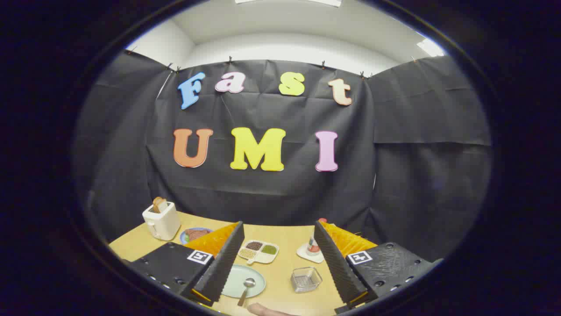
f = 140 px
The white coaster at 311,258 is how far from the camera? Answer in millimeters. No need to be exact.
455
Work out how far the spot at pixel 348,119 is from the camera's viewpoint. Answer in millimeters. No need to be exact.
905
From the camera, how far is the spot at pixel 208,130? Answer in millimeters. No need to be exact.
811
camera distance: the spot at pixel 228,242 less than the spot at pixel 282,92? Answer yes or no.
yes
